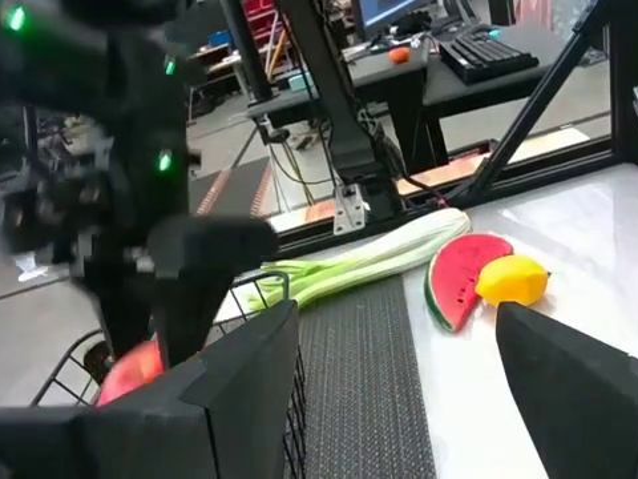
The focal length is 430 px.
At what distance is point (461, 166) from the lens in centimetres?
72.0

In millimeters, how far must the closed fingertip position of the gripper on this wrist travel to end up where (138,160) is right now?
207

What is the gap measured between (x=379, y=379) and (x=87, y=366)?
15.98 inches

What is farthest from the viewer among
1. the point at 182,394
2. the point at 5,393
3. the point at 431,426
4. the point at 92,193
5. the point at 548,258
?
the point at 5,393

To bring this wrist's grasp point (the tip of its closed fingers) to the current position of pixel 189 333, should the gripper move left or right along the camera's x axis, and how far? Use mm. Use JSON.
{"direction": "left", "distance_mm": 94}

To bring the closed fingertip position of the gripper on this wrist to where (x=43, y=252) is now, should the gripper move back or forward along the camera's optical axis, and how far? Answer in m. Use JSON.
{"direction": "forward", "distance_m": 0.124}

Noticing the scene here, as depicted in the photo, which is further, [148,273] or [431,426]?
[431,426]

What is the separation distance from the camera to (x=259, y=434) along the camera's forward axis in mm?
78

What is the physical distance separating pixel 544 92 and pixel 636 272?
26.0 cm

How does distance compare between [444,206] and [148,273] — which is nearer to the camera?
[148,273]

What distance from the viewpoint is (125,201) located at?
0.26 meters

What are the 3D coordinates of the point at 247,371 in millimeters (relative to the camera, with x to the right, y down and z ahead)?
(-11, 22, 72)

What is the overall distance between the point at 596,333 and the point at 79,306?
301.9 cm

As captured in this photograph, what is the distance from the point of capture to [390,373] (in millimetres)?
420

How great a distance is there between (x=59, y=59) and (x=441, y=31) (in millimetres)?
1339

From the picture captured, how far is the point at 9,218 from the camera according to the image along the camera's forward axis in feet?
0.71

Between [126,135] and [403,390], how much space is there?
1.013 ft

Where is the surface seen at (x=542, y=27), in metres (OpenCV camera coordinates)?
(0.590, -0.559, 1.079)

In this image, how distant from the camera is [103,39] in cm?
24.2

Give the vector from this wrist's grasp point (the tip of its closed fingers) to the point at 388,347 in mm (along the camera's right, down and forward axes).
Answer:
(53, 94, 339)

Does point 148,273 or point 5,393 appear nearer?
point 148,273

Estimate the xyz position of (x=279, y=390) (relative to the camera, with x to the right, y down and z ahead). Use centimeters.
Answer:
(-0.8, 3.1, 8.8)

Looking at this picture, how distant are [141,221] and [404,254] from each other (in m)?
0.35

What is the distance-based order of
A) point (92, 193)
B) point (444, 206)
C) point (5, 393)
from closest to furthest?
1. point (92, 193)
2. point (444, 206)
3. point (5, 393)

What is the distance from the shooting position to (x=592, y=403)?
6.5cm

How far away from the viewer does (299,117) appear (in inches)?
43.20

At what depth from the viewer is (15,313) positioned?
306.8 cm
